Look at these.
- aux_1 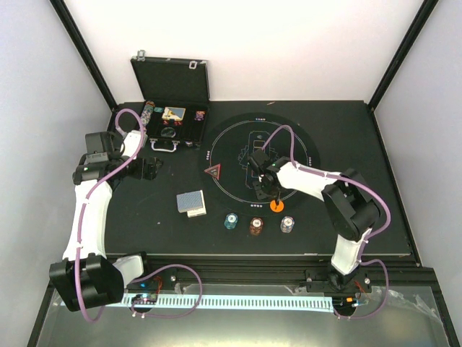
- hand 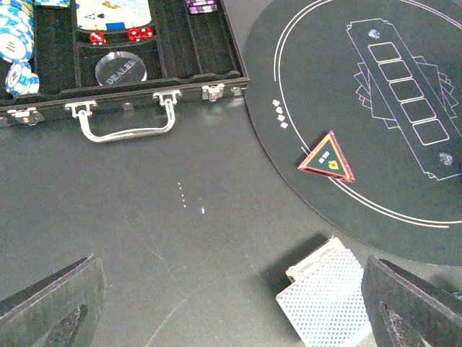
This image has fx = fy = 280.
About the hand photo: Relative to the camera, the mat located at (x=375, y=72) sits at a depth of 0.416 metres.
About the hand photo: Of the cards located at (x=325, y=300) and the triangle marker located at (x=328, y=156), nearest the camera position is the cards.
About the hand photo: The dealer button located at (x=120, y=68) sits 0.352 metres from the camera.
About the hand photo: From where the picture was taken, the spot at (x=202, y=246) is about 0.301 metres away.
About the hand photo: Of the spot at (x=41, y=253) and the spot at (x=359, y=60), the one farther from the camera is the spot at (x=359, y=60).
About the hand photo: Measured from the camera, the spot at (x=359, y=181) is 0.348 metres away.
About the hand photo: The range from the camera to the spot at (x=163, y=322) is 0.271 metres.
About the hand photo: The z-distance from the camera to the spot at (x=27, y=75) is 0.312 metres.
